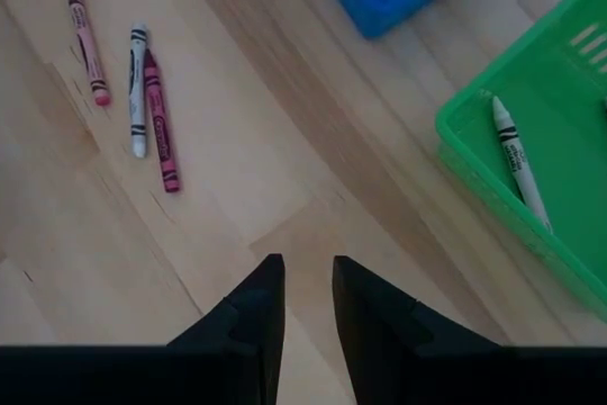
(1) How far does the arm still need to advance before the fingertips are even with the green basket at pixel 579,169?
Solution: Around 95mm to go.
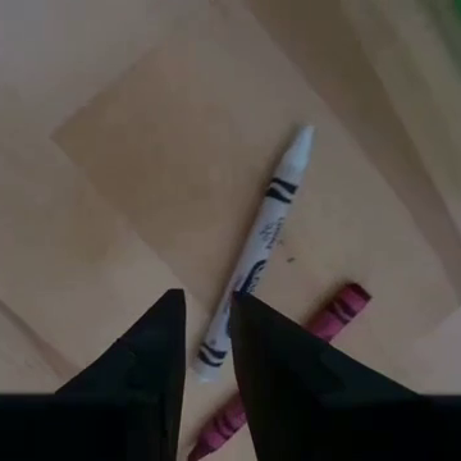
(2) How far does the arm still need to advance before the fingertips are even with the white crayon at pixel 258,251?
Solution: Around 31mm to go.
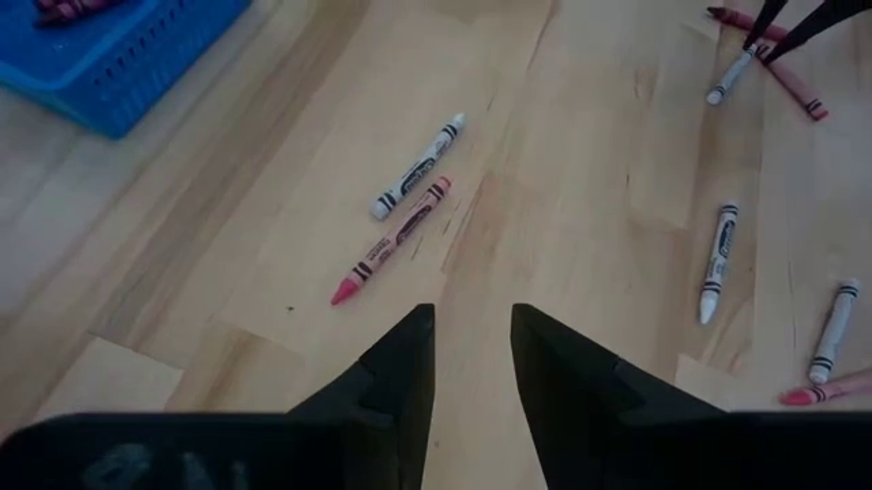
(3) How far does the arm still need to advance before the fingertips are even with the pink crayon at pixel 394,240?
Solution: Around 120mm to go.
